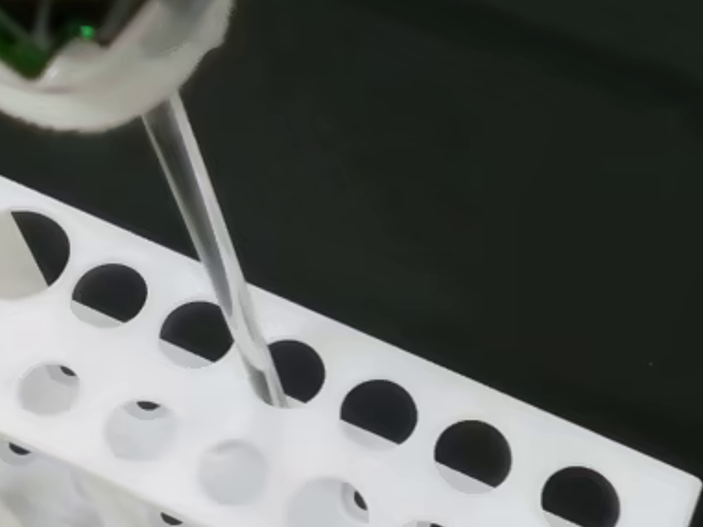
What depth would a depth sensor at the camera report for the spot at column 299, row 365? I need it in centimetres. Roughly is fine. 42 centimeters
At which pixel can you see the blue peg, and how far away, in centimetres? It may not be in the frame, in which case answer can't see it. can't see it
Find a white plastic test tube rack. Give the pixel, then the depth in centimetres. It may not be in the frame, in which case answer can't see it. column 275, row 489, 31 centimeters
